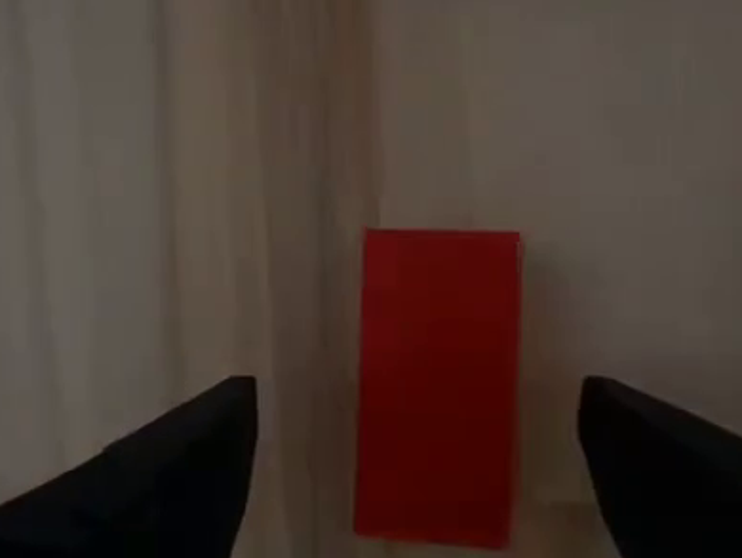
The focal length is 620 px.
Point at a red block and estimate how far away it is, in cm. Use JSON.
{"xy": [440, 275], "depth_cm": 11.4}
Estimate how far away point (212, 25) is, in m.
0.144
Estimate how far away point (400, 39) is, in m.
0.136
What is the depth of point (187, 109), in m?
0.145
